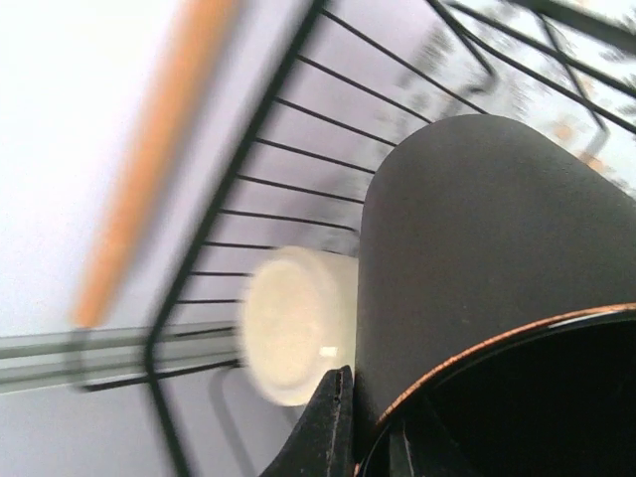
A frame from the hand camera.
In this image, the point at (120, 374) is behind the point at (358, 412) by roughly thirty-two centimetres.
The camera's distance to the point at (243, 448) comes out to thirty-nine centimetres.
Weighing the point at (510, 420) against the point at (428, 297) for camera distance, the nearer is the point at (428, 297).
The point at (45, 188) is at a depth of twenty-eight centimetres.
